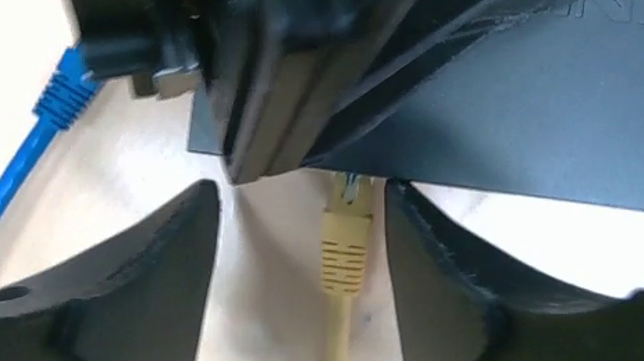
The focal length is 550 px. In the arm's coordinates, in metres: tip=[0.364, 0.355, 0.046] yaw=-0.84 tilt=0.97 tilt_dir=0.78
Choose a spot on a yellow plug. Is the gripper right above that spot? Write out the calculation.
Yellow plug: at (345, 248)
Spot straight below the gripper: (306, 188)
Offset right in the picture ~ 0.012 m
Offset up in the picture ~ -0.017 m
Picture right, in the arm's axes = (cos(yaw), sin(yaw)) = (cos(-0.84), sin(-0.84)) = (0.667, -0.745)
Picture up, in the arm's axes = (-sin(yaw), cos(yaw)) = (0.745, 0.667)
Move = offset right * picture right + offset up * picture up = 0.012 * (0.667, -0.745) + (-0.017) * (0.745, 0.667) = (-0.005, -0.020) m
Target = tip + move = (0.364, 0.355) + (-0.005, -0.020) = (0.359, 0.335) m
Distance to move = sqrt((-0.005)**2 + (-0.020)**2) = 0.021 m
Lined up (within 0.02 m)? 0.021 >= 0.02, so no
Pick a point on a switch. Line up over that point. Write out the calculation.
Switch: at (596, 102)
Spot straight below the gripper: (306, 188)
Offset right in the picture ~ 0.073 m
Offset up in the picture ~ 0.020 m
Picture right, in the arm's axes = (cos(yaw), sin(yaw)) = (cos(-0.84), sin(-0.84)) = (0.667, -0.745)
Picture up, in the arm's axes = (-sin(yaw), cos(yaw)) = (0.745, 0.667)
Move = offset right * picture right + offset up * picture up = 0.073 * (0.667, -0.745) + 0.020 * (0.745, 0.667) = (0.064, -0.041) m
Target = tip + move = (0.364, 0.355) + (0.064, -0.041) = (0.428, 0.314) m
Distance to move = sqrt(0.064**2 + (-0.041)**2) = 0.076 m
Already lined up (within 0.02 m)? 0.076 >= 0.02, so no
